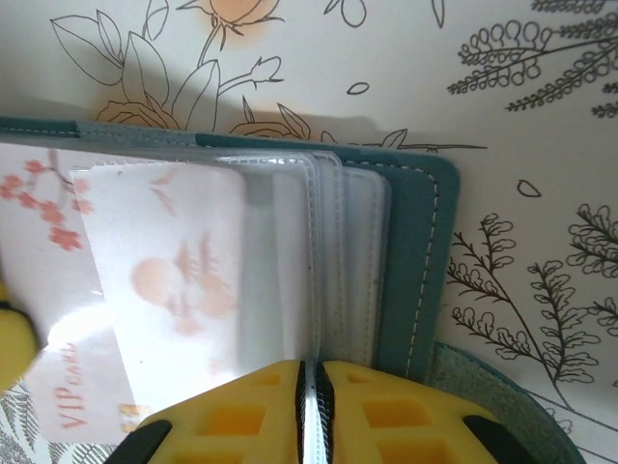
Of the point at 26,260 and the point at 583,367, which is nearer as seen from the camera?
the point at 583,367

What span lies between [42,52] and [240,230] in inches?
3.18

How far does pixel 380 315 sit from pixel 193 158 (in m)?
0.052

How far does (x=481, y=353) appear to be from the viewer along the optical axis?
3.15 inches

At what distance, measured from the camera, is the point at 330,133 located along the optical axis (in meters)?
0.078

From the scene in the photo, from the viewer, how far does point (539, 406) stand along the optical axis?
0.078m

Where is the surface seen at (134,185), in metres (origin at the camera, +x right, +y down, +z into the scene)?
(-0.038, -0.010, 0.080)

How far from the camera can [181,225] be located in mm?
82

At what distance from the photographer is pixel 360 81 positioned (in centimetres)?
7.2

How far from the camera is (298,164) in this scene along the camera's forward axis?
7.3cm

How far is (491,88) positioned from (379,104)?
0.020m

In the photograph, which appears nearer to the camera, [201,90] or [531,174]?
[531,174]

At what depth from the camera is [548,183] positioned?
0.212 ft

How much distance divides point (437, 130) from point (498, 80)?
12 mm

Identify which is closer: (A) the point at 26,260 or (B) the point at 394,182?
(B) the point at 394,182

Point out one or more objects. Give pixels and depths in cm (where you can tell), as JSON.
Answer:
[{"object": "clear sleeve", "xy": [343, 261]}, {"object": "white card", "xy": [164, 280], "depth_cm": 8.8}]

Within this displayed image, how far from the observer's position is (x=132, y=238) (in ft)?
0.279

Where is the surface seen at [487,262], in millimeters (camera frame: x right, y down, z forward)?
(34, 6, 73)
